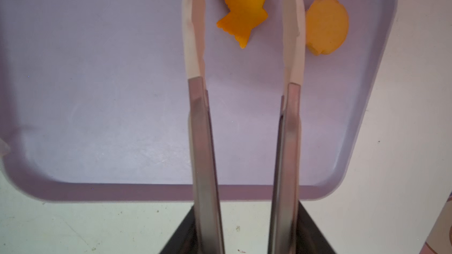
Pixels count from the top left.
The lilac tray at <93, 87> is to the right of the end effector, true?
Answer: No
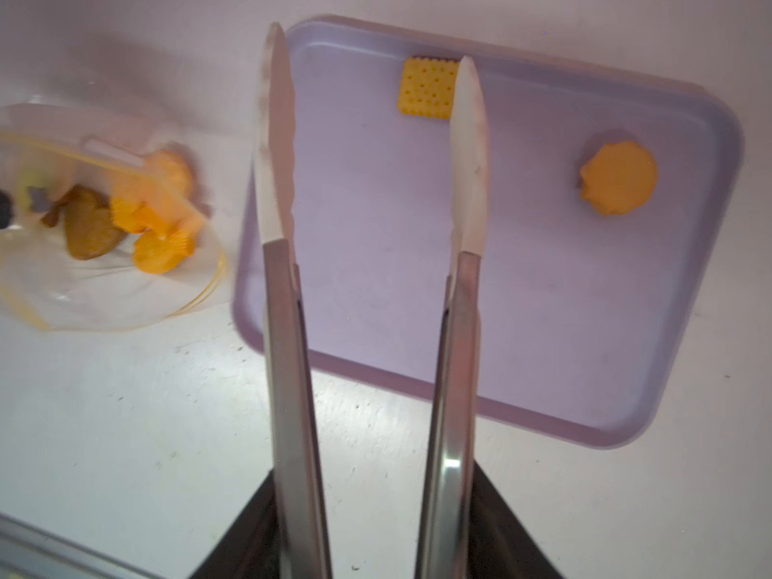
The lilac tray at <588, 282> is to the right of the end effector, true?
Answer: Yes
